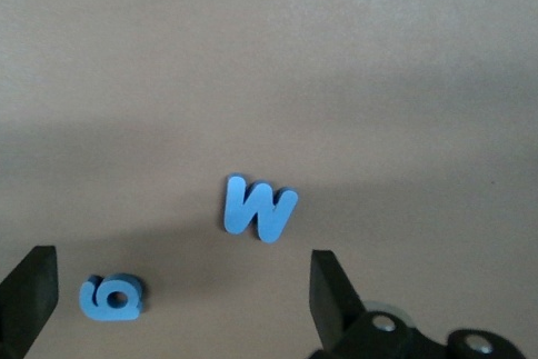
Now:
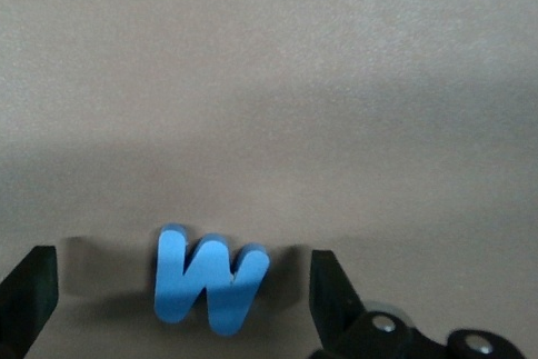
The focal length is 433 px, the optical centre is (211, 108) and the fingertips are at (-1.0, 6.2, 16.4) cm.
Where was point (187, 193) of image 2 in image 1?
[244, 152]
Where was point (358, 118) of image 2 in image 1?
[359, 106]
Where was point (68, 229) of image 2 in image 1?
[149, 177]
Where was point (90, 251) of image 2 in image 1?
[180, 187]
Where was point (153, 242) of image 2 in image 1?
[224, 183]
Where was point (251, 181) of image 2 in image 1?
[287, 146]
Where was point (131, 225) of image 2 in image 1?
[207, 172]
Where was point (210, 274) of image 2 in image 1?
[260, 204]
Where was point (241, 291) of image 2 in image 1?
[280, 216]
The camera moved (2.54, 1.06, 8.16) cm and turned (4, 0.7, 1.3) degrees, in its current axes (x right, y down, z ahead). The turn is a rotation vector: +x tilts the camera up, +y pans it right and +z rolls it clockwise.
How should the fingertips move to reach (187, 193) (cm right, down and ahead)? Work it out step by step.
Same point in image 1: (244, 152)
Lens distortion: small
Corrected for the turn = (244, 152) rotated by (-4, -0.7, -1.3) degrees = (240, 182)
Parallax in x = 240 - 187 = 53 px
Pixels from centre = 240 - 211 = 29 px
Depth = (focal length * move right - pixels from centre * move ahead) / parallax = (433 * 2.54 - 29 * 8.16) / 53 = (1099.82 - 236.64) / 53 = 863.18 / 53 = 16.3 cm
Right of the camera = (x - centre x) * depth / focal length = (187 - 211) * 16.3 / 433 = -0.9 cm
Down from the camera = (y - centre y) * depth / focal length = (193 - 108) * 16.3 / 433 = 3.2 cm
From the fingertips = (right, down, depth) - fingertips = (-0.9, 3.2, 16.3) - (-1.0, 6.2, 16.4) = (0.1, -3.0, -0.1) cm
Is that point where the fingertips would close? no
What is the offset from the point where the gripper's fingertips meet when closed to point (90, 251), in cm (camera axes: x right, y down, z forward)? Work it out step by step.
Same point in image 1: (180, 187)
Lens distortion: small
Corrected for the turn = (180, 187) rotated by (-4, -0.7, -1.3) degrees = (176, 220)
Parallax in x = 176 - 90 = 86 px
Pixels from centre = 176 - 211 = -35 px
Depth = (focal length * move right - pixels from centre * move ahead) / parallax = (433 * 2.54 - (-35) * 8.16) / 86 = (1099.82 - (-285.6)) / 86 = 1385.42 / 86 = 16.1 cm
Right of the camera = (x - centre x) * depth / focal length = (90 - 211) * 16.1 / 433 = -4.5 cm
Down from the camera = (y - centre y) * depth / focal length = (251 - 108) * 16.1 / 433 = 5.3 cm
From the fingertips = (right, down, depth) - fingertips = (-4.5, 5.3, 16.1) - (-1.0, 6.2, 16.4) = (-3.5, -0.9, -0.3) cm
Is that point where the fingertips would close? maybe
